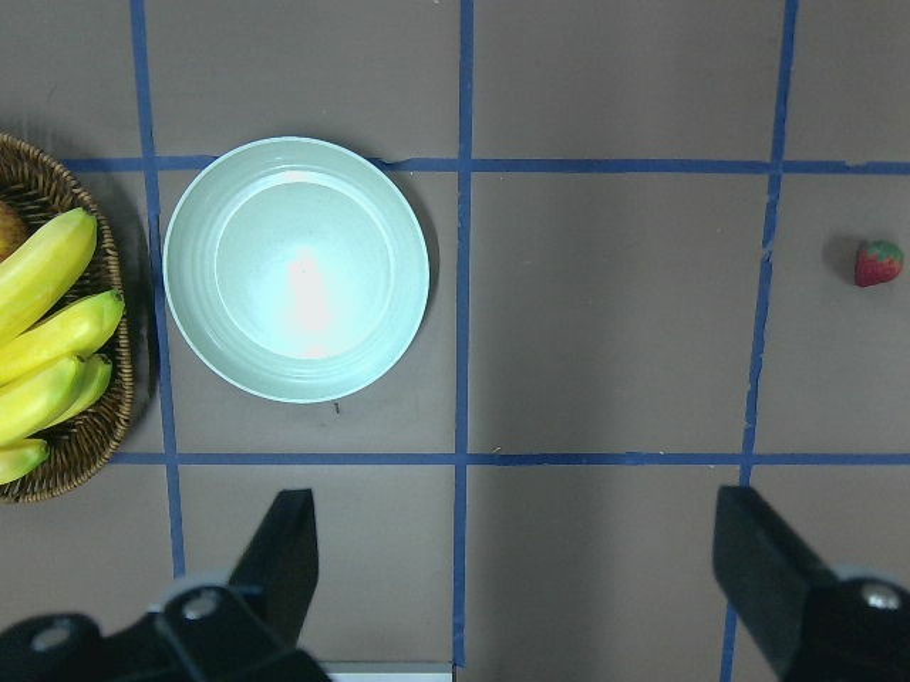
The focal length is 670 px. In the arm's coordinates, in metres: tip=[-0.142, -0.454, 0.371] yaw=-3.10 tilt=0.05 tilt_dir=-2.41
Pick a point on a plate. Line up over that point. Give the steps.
Plate: at (299, 266)
Spot straight below the gripper: (472, 307)
Offset right in the picture ≈ -0.132 m
Offset up in the picture ≈ 0.036 m
Picture right, in the arm's axes = (cos(yaw), sin(yaw)) = (cos(-3.10), sin(-3.10)) = (-0.999, -0.042)
Picture up, in the arm's axes = (-sin(yaw), cos(yaw)) = (0.042, -0.999)
Move = offset right · picture right + offset up · picture up = -0.132 · (-0.999, -0.042) + 0.036 · (0.042, -0.999) = (0.133, -0.030) m
Goal = tip + move = (-0.142, -0.454) + (0.133, -0.030) = (-0.009, -0.484) m
Distance to move = √(0.133² + (-0.030)²) = 0.136 m
Already lined up (within 0.02 m)? 0.136 ≥ 0.02, so no
